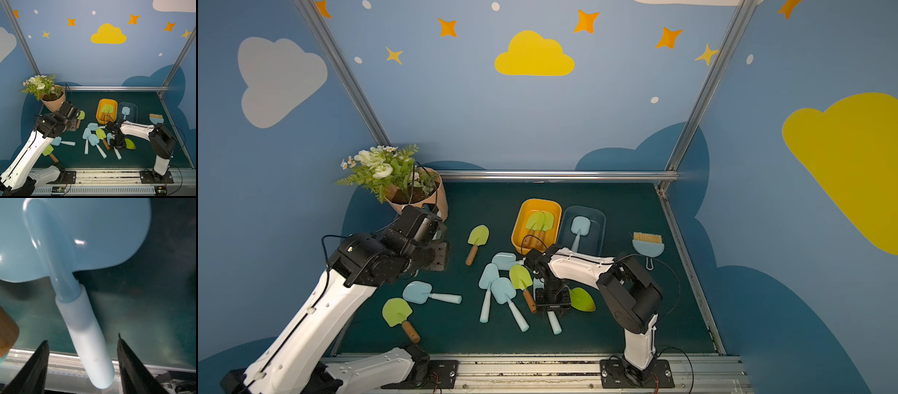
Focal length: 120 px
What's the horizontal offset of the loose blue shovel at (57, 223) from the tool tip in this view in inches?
0.6in to the left.
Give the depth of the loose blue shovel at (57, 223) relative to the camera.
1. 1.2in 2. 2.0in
2.
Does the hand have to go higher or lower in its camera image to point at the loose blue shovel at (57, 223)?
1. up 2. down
1.
